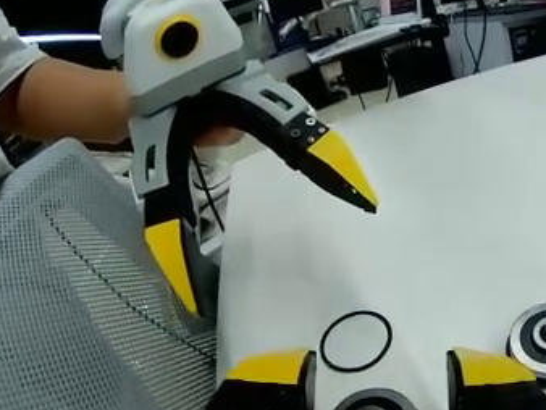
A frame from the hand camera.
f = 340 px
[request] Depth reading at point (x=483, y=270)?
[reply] ~179 mm
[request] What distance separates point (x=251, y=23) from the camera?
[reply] ~4512 mm
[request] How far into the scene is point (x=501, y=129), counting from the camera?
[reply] ~315 mm
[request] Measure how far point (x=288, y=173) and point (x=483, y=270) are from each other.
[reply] ~300 mm
